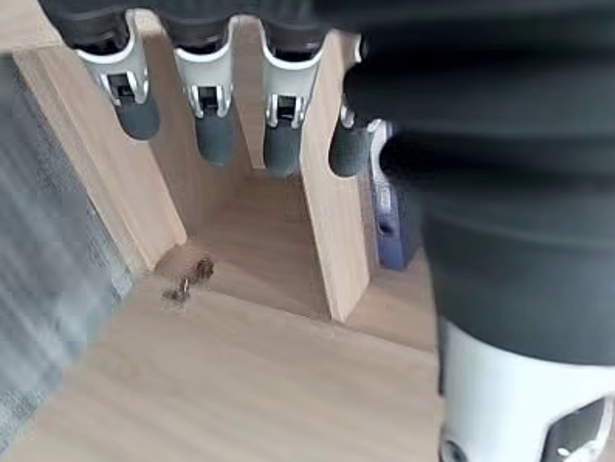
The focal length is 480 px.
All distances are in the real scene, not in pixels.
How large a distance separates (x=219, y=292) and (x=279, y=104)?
598 millimetres

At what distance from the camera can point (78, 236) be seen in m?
0.74

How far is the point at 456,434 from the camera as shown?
0.08 meters

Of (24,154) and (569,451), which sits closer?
(569,451)

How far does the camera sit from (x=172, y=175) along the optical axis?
80.3 cm

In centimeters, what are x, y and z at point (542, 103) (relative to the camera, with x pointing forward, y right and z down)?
(5.3, 2.3, -1.2)

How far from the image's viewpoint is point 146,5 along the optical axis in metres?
0.08

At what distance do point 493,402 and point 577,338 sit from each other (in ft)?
0.05

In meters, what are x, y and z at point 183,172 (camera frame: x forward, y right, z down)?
(0.822, -0.210, -0.098)

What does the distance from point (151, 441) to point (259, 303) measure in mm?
242

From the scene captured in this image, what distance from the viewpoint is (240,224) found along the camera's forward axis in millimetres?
834

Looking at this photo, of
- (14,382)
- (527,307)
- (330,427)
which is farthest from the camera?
(14,382)

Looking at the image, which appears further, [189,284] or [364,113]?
[189,284]

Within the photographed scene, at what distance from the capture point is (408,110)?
2.54 inches

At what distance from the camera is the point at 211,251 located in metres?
0.80

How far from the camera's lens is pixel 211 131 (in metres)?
0.19

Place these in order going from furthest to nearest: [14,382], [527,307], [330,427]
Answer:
[14,382], [330,427], [527,307]

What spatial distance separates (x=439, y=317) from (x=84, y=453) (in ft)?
2.19

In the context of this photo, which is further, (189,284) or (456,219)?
(189,284)

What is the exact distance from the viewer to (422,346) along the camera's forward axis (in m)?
0.59

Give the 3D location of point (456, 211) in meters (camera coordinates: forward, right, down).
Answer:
(0.064, 0.018, -0.002)

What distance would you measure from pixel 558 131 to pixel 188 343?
676 mm

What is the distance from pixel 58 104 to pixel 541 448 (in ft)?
2.34
